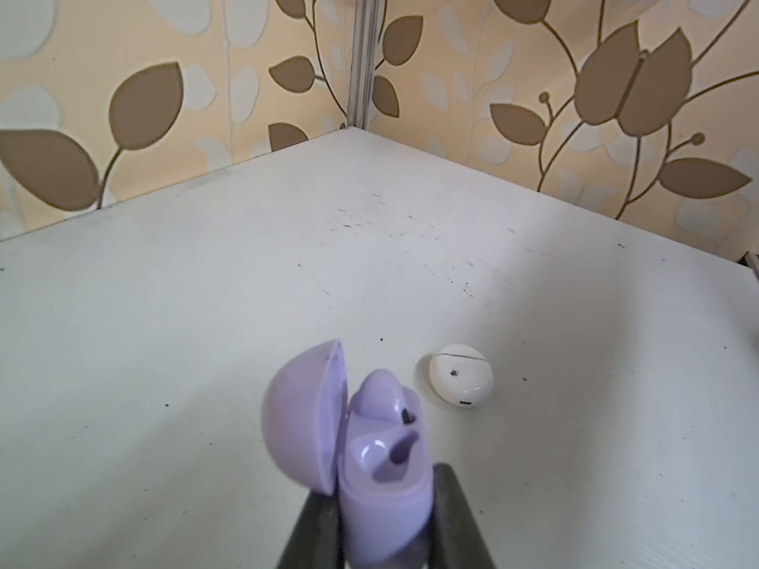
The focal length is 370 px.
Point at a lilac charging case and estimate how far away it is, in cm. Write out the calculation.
Pixel: (360, 446)
Edges: (294, 358), (422, 532)
Apparent size = √((422 - 294)² + (532 - 358)²) = 216 px
Actual size ≈ 4.9 cm
Depth = focal length · actual size / apparent size = 370 · 4.9 / 216 = 8.4 cm
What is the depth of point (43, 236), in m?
0.362
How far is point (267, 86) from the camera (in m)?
0.591
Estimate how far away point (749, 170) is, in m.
0.546
